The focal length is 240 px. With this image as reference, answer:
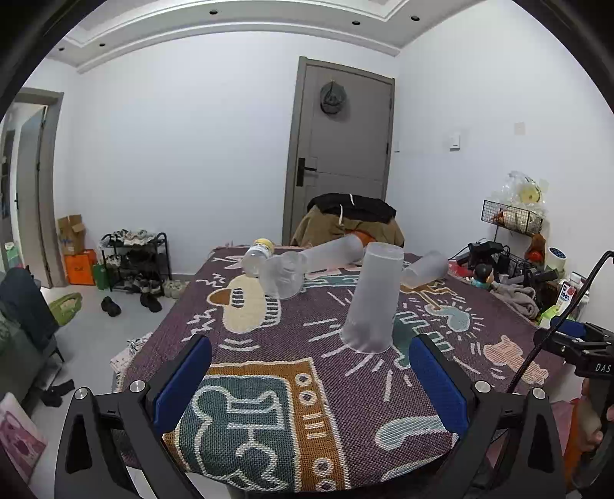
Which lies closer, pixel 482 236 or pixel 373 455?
pixel 373 455

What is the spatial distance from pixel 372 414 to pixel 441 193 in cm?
142.8

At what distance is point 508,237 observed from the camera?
783mm

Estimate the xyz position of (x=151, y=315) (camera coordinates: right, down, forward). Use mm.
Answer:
(-1166, 363, 1439)

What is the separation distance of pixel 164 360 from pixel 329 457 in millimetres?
239

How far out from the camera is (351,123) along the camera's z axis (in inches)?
66.66

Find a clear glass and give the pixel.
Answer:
(284,278)

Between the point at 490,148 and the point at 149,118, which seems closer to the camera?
the point at 490,148

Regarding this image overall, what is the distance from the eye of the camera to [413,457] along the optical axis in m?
0.17

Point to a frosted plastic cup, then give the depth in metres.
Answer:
(374,299), 0.309 metres

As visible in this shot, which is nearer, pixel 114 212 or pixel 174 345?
pixel 174 345

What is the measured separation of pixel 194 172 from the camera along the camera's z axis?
5.354ft

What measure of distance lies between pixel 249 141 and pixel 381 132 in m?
1.12

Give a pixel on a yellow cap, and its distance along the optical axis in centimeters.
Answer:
(264, 243), 60.4 centimeters

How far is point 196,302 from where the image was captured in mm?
411

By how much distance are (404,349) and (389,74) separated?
2303 millimetres

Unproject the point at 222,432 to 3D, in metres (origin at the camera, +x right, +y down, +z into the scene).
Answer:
(-0.088, 0.168, 0.185)

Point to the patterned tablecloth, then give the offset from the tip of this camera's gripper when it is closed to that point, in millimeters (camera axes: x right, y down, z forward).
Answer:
[291,402], offset (-19, 119, 105)

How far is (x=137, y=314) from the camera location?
4.629 feet

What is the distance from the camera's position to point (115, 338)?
1.12m

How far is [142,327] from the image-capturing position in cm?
129.7
